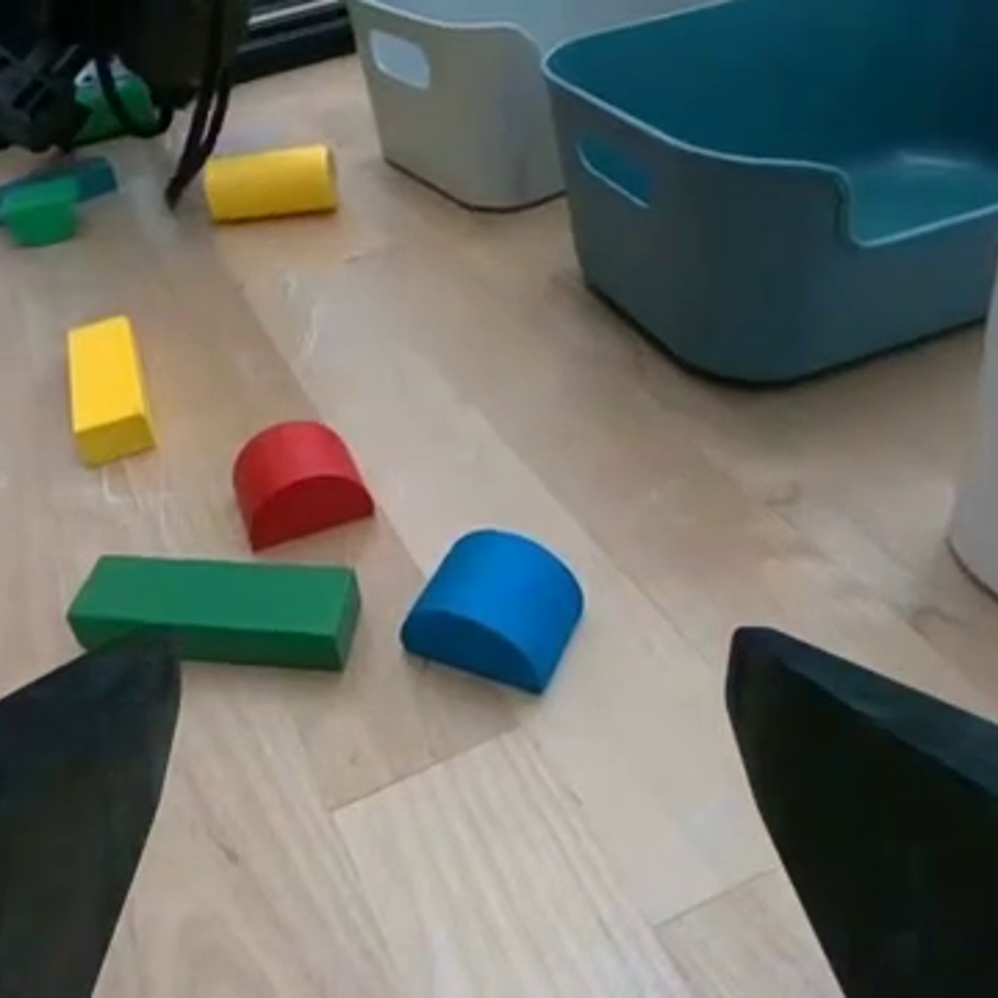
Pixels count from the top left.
To push the green bar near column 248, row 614 off the farther of the photo's left and right edges, which side of it do I poke, left or right?
Options: right | left
left
Is it true that the green bar is anywhere but the right half of the image?
Options: no | yes
yes
In a mirrored copy of this image, which would be further left, the red block near column 298, row 483 or the blue half-round block near column 489, row 625?
Options: the red block | the blue half-round block
the blue half-round block
If the aim is to nudge the red block near column 298, row 483 so it ends up further from the blue half-round block near column 489, row 625, should the gripper contact the red block near column 298, row 483 on its right or left side from the camera's perspective?
Options: right | left
right
